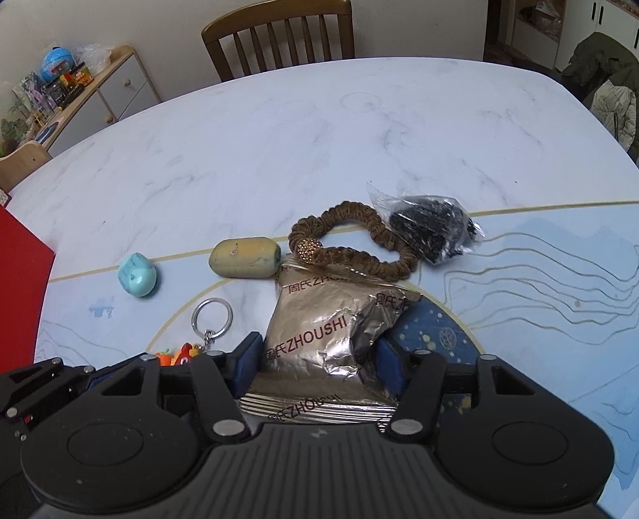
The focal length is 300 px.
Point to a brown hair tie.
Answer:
(354, 243)

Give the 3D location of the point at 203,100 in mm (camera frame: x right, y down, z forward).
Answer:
(-160, -222, 361)

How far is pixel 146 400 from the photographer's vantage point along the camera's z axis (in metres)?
0.06

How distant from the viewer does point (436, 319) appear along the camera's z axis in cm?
17.0

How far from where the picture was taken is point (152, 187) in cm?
27.9

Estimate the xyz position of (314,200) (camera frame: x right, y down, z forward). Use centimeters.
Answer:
(-0.4, -4.6, 23.1)

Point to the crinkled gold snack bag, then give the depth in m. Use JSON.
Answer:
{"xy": [321, 332], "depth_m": 0.128}

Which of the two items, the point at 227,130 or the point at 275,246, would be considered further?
the point at 227,130

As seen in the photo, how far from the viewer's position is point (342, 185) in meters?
0.23

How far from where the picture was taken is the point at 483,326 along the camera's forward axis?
16.2 cm

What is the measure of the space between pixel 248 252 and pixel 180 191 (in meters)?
0.13

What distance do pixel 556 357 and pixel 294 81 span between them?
39.7 cm

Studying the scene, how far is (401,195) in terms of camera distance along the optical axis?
0.727 feet

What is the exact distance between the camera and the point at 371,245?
0.20 metres

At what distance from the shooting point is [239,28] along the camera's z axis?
2.263 feet

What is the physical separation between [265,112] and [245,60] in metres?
0.71

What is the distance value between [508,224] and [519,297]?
6.0cm

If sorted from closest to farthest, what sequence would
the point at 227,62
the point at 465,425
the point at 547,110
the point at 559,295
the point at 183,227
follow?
the point at 465,425, the point at 559,295, the point at 183,227, the point at 547,110, the point at 227,62

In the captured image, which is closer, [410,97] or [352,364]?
[352,364]
